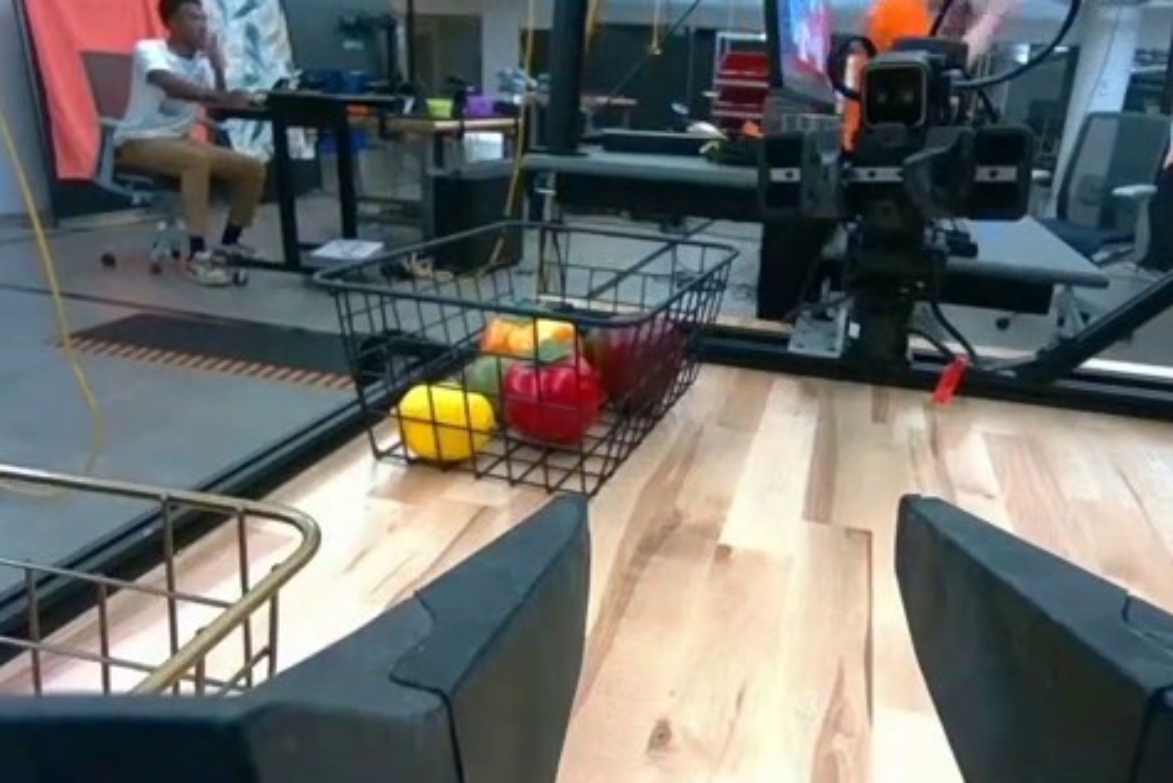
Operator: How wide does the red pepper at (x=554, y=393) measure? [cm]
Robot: 6.9 cm.
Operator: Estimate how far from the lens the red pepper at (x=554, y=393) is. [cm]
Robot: 54.6 cm.
